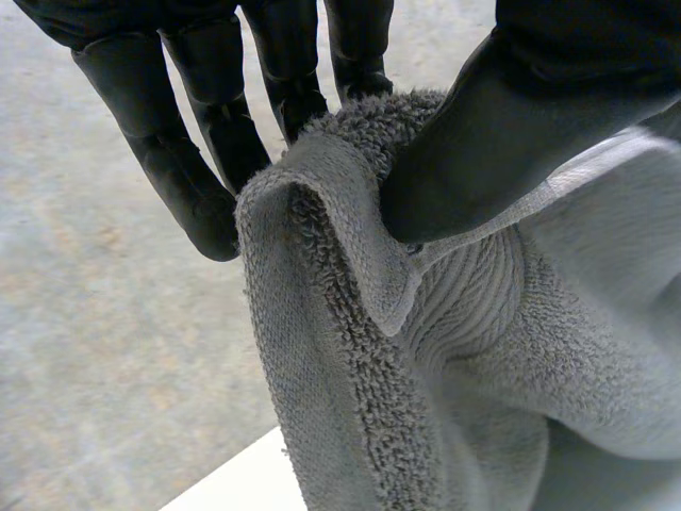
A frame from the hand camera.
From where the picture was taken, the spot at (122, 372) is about 64.1 cm away.
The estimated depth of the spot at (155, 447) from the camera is 65.4 cm.
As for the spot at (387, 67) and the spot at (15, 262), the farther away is the spot at (387, 67).
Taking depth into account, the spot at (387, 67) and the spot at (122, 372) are 70.6 cm apart.
